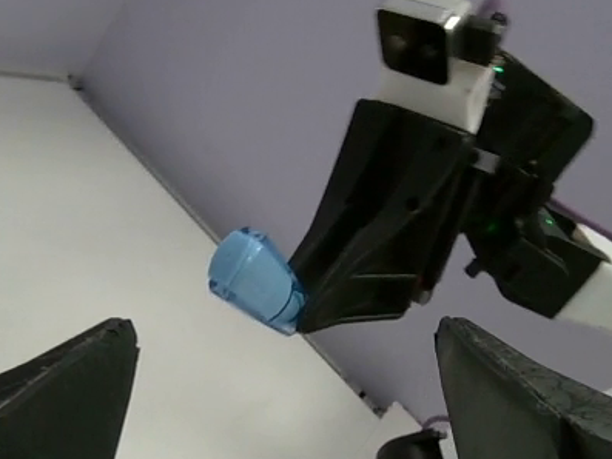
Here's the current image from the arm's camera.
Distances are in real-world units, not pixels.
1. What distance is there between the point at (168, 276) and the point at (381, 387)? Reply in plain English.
The distance separating the point at (168, 276) and the point at (381, 387) is roughly 35.8 cm.
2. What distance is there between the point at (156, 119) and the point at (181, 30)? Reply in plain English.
The distance separating the point at (156, 119) and the point at (181, 30) is roughly 14.2 cm.
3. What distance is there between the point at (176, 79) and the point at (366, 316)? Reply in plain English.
The distance separating the point at (176, 79) and the point at (366, 316) is roughly 74.3 cm.
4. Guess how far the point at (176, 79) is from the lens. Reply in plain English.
The point at (176, 79) sits 94.6 cm from the camera.
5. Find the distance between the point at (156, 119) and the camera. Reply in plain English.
From the viewpoint of this photo, the point at (156, 119) is 97.0 cm away.
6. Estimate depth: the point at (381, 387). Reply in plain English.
In this image, the depth of the point at (381, 387) is roughly 87.9 cm.
